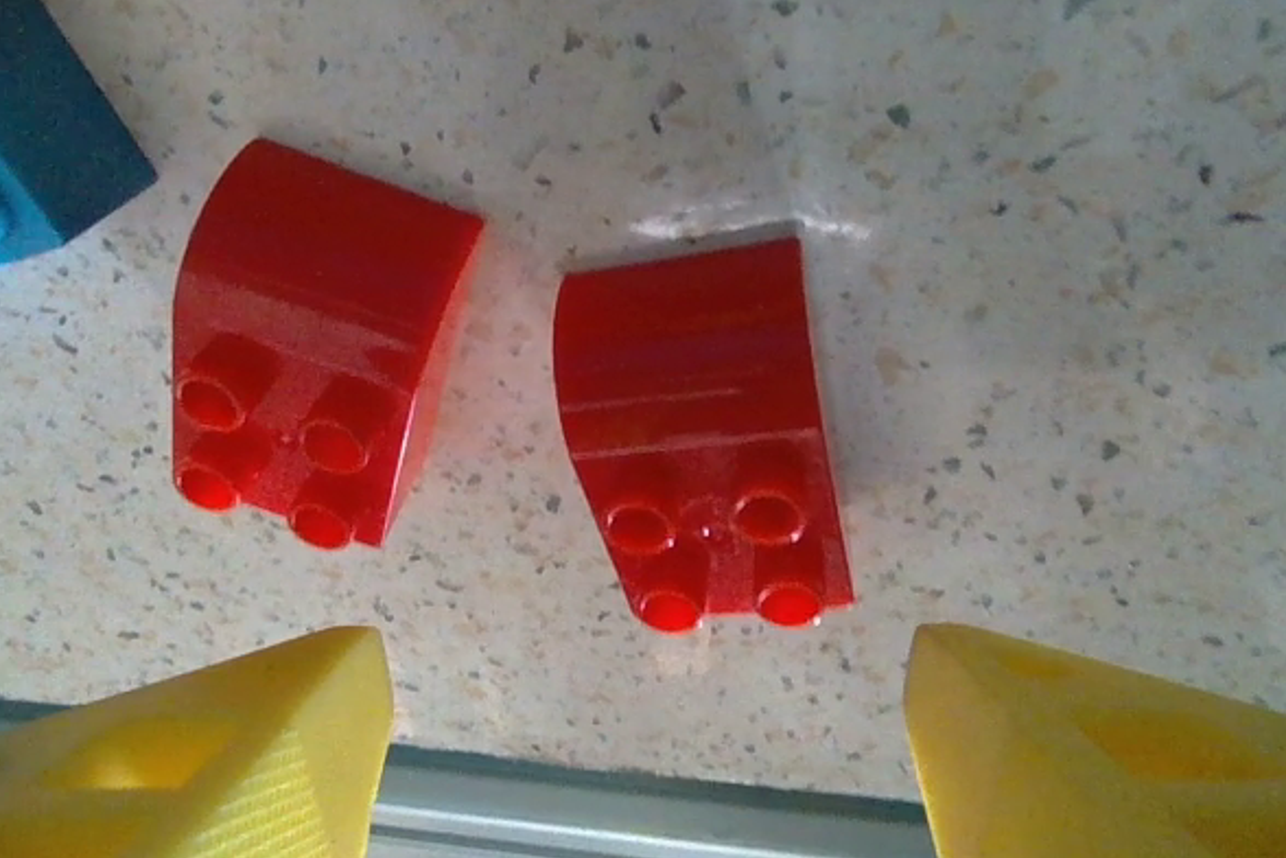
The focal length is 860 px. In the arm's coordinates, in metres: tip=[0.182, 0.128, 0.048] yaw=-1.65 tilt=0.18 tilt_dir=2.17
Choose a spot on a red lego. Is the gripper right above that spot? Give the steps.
Red lego: pixel (700, 441)
Spot straight below the gripper: (665, 548)
Error right in the picture ≈ 0.004 m
Error up in the picture ≈ 0.014 m
Picture right, in the arm's axes = (cos(yaw), sin(yaw)) = (cos(-1.65), sin(-1.65)) = (-0.079, -0.997)
Picture up, in the arm's axes = (-sin(yaw), cos(yaw)) = (0.997, -0.079)
Move = error right × picture right + error up × picture up = 0.004 × (-0.079, -0.997) + 0.014 × (0.997, -0.079) = (0.014, -0.005) m
New position = tip + move = (0.182, 0.128) + (0.014, -0.005) = (0.196, 0.123) m
Length of the move = √(0.014² + (-0.005)²) = 0.015 m
Lined up (within 0.02 m)? 0.015 < 0.02, so yes
